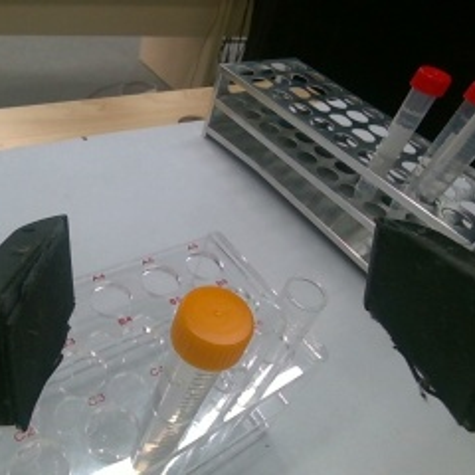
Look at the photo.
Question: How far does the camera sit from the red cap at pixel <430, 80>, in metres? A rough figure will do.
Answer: Somewhere near 0.27 metres.

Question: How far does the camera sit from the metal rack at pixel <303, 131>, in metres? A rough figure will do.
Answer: Somewhere near 0.33 metres.

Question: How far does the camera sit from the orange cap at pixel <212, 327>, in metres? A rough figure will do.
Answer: Somewhere near 0.11 metres.

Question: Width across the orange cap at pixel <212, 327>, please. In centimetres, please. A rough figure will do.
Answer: Just about 2 centimetres.

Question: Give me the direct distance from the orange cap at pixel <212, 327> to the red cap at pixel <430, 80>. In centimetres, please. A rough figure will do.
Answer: Around 25 centimetres, point to point.

